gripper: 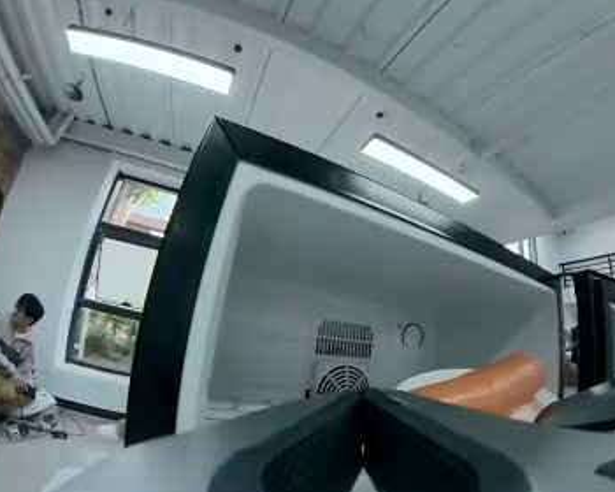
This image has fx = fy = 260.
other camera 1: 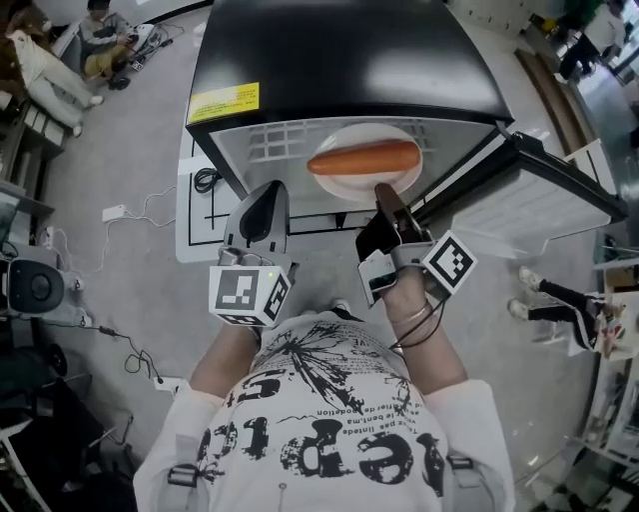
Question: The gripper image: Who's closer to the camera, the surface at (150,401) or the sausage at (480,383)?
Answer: surface at (150,401)

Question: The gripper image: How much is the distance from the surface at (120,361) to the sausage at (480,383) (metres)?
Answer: 3.472

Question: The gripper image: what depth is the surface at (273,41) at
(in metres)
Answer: 1.365

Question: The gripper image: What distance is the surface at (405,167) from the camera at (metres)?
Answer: 1.975

